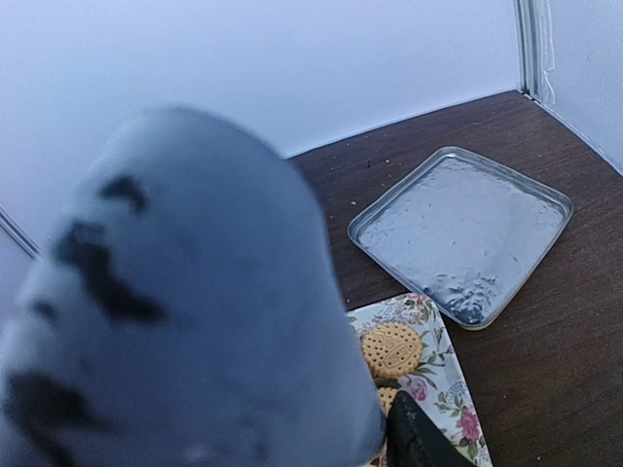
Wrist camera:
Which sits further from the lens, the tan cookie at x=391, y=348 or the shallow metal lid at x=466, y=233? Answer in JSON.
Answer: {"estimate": "shallow metal lid"}
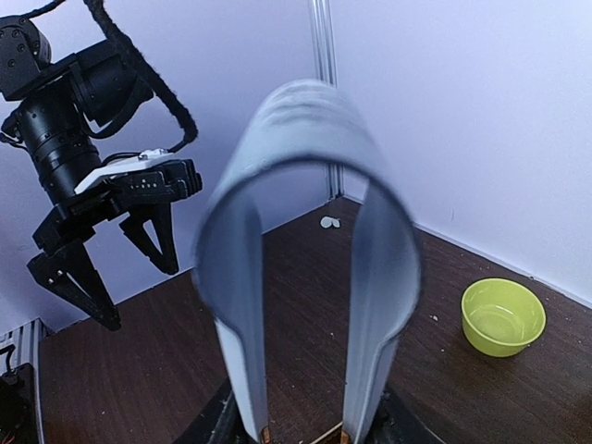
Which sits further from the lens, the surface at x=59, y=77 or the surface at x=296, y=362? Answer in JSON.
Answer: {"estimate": "surface at x=296, y=362"}
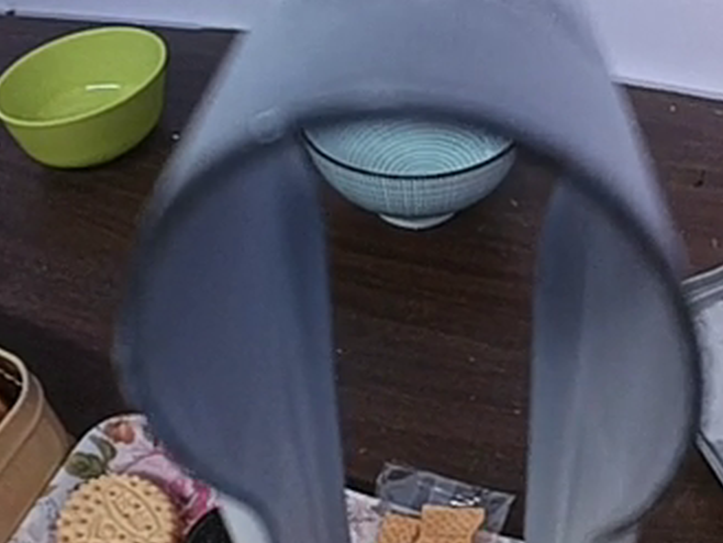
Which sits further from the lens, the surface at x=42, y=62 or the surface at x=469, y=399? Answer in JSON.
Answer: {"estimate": "surface at x=42, y=62"}
